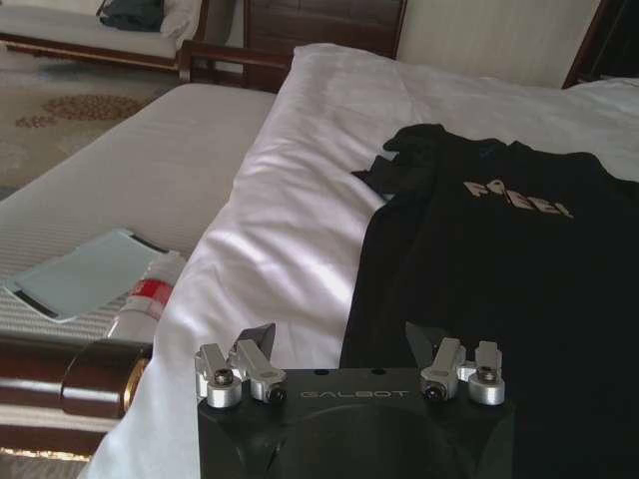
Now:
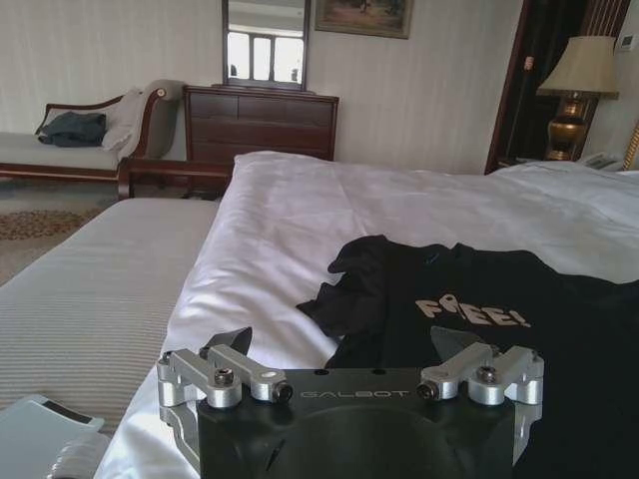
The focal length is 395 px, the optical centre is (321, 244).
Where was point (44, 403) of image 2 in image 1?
[130, 235]
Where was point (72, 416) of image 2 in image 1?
[153, 248]
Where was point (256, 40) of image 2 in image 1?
out of view
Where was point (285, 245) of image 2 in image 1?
[342, 126]
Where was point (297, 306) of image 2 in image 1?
[351, 173]
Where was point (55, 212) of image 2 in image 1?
[117, 97]
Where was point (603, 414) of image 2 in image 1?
[624, 285]
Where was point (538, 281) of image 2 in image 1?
[592, 183]
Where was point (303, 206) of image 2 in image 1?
[362, 95]
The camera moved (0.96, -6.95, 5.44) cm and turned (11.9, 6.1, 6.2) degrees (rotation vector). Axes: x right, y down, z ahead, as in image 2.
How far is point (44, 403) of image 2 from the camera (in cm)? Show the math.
Match in image 1: (130, 235)
Lens distortion: small
Without the rotation = (130, 235) rotated by (-11.9, -6.1, -6.2) degrees = (75, 345)
Parallax in y = 345 - 403 = -58 px
Pixels from centre = 345 - 244 = 101 px
Depth = (focal length * move down - pixels from centre * move ahead) / parallax = (395 * (-6.95) - 101 * 5.44) / (-58) = (-2745.25 - 549.44) / (-58) = -3294.69 / (-58) = 56.8 cm
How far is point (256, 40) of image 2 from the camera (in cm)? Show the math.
Match in image 1: out of view, so can't triangulate
Estimated depth ~ 321.4 cm
